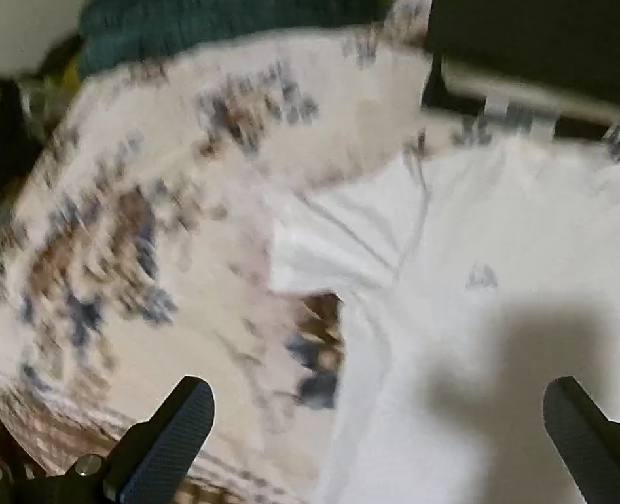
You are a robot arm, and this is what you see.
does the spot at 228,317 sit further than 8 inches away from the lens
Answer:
Yes
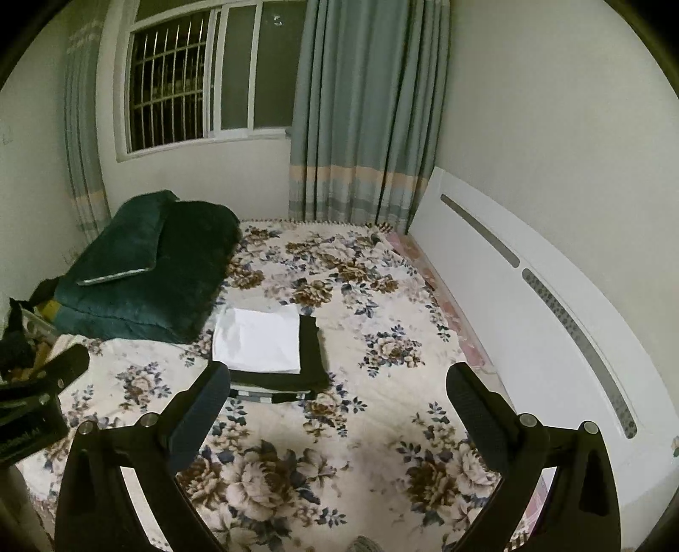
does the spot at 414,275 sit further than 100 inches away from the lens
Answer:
No
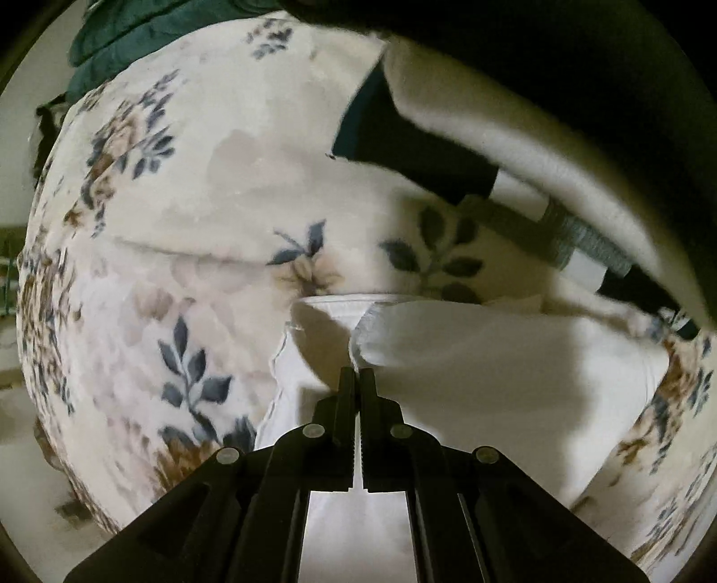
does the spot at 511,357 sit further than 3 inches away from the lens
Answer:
Yes
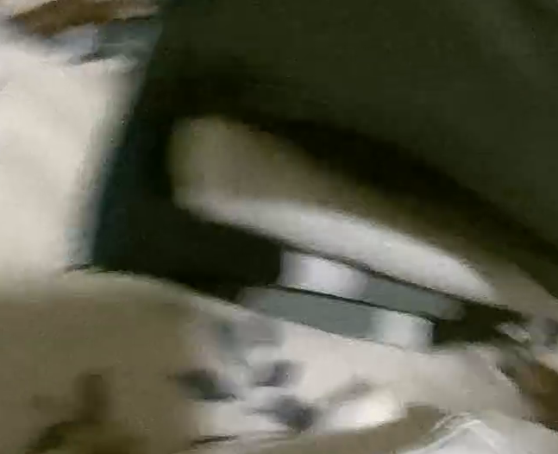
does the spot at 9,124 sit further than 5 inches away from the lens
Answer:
Yes
